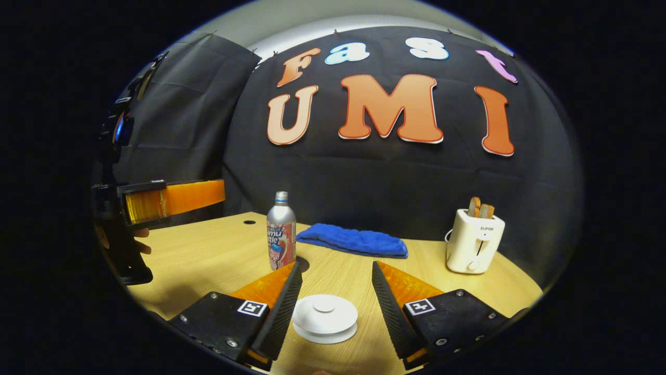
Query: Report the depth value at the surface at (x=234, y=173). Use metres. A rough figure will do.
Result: 0.86 metres
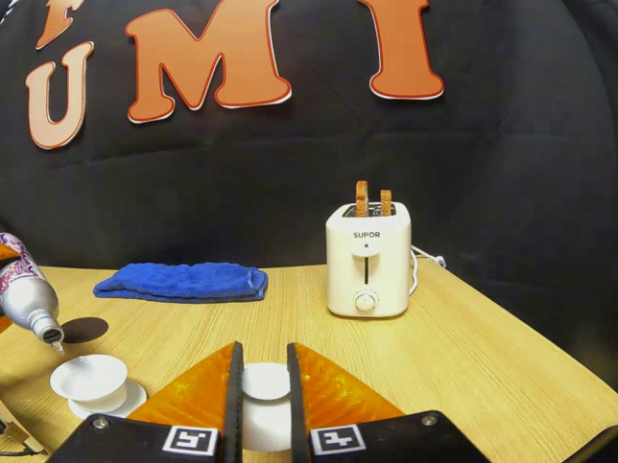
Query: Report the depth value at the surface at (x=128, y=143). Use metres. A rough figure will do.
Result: 0.57 metres
